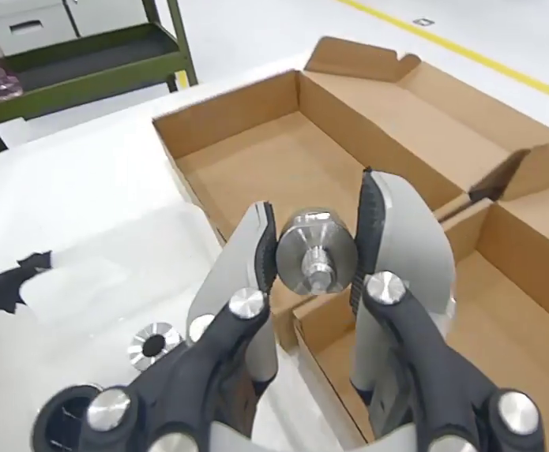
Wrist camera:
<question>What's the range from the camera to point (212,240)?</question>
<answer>11.9 inches</answer>
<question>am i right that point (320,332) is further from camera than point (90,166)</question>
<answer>no</answer>
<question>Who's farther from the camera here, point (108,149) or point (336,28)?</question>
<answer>point (336,28)</answer>
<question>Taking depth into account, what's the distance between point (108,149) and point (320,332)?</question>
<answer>16.7 inches</answer>
